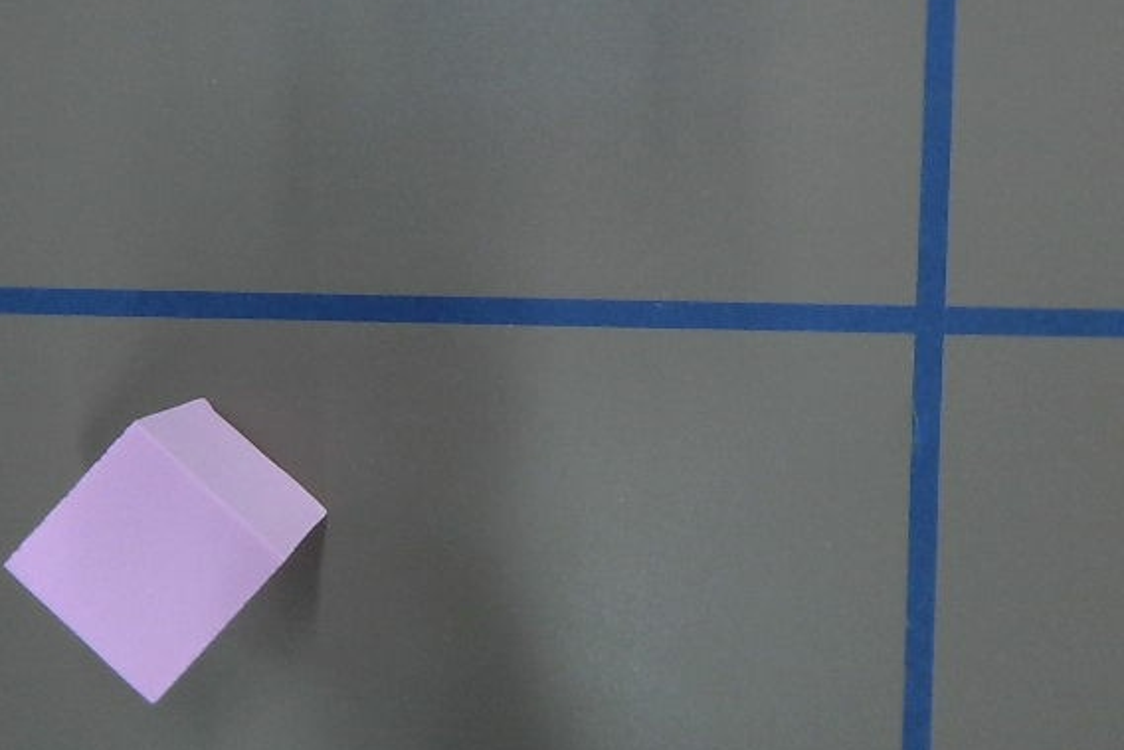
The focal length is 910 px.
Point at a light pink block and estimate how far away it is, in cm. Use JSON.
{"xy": [165, 549], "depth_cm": 26.7}
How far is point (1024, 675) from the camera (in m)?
0.337
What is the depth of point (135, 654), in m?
0.266
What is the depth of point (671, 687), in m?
0.342
